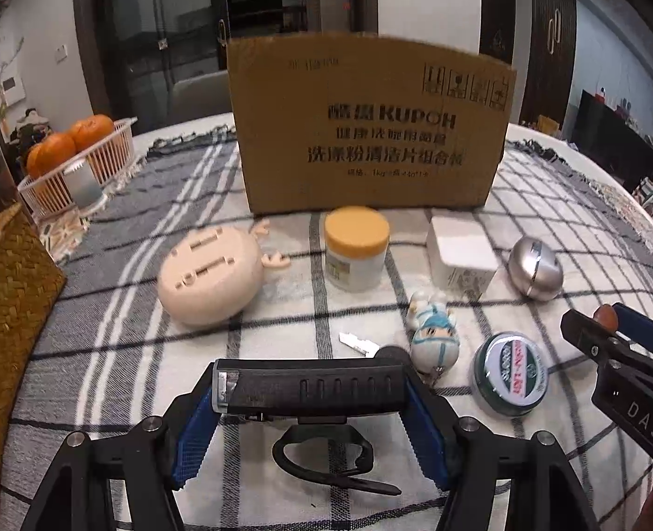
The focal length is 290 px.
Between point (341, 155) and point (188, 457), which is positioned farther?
point (341, 155)

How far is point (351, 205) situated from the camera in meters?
0.243

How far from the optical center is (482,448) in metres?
0.058

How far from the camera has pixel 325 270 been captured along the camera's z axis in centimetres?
19.1

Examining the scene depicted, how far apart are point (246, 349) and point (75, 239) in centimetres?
28.3

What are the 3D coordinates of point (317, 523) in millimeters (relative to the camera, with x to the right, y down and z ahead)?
(-2, 110, 86)

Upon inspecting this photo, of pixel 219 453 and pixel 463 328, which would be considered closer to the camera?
pixel 219 453

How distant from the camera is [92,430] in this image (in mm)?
103

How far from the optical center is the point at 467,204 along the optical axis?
253 millimetres

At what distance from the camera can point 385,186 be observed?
0.232 metres

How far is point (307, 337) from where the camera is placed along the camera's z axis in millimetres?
159

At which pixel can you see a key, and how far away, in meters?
(357, 343), 0.155 meters

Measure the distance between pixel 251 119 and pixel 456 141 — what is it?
0.160 meters

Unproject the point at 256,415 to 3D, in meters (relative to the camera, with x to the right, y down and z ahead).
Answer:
(-0.024, 0.052, 0.087)

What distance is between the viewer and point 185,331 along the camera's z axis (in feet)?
0.523

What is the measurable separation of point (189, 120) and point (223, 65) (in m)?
0.909

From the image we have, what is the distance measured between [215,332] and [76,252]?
0.723ft

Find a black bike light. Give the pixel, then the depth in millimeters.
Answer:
(311, 387), 90 millimeters

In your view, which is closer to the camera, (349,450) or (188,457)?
(188,457)
